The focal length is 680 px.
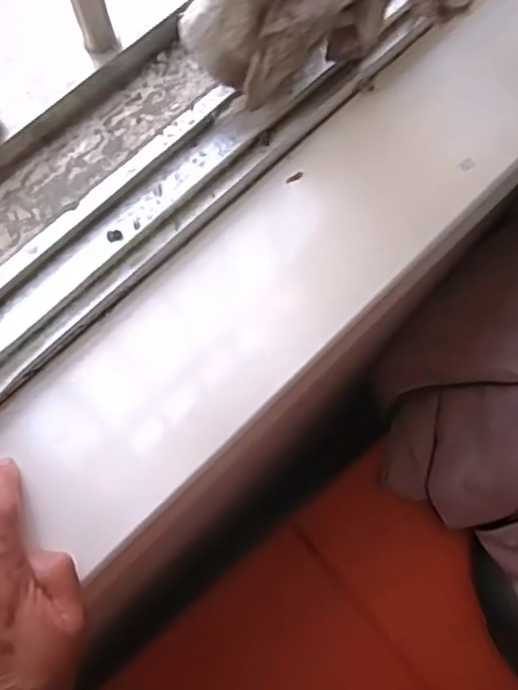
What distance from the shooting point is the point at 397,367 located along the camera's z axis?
0.785 metres

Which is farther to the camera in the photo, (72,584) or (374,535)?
(374,535)

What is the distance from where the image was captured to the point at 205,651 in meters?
0.738

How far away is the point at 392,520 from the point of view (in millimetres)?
729

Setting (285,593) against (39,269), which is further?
(285,593)

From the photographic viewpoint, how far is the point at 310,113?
0.461m

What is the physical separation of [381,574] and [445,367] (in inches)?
9.09

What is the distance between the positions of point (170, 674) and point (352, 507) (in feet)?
0.865

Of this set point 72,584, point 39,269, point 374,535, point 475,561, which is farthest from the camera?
point 475,561

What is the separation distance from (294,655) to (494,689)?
202 millimetres

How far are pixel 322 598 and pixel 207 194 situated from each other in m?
0.485

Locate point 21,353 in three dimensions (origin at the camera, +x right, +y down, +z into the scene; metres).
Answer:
(-0.146, 0.005, 0.409)

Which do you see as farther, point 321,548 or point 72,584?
point 321,548

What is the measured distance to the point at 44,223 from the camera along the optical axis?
0.442 m

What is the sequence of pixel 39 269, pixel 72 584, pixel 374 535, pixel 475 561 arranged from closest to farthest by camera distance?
pixel 72 584, pixel 39 269, pixel 374 535, pixel 475 561

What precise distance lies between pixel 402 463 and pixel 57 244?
0.453m

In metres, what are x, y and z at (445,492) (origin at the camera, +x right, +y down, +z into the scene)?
(0.189, 0.149, 0.696)

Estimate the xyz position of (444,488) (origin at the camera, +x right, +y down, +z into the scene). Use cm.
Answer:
(18.8, 14.6, 69.8)

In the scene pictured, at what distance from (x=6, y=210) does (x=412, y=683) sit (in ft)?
1.971

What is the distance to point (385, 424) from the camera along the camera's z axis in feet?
2.524

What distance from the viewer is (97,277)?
0.427 m

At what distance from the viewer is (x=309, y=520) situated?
2.463 feet

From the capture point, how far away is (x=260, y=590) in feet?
2.459
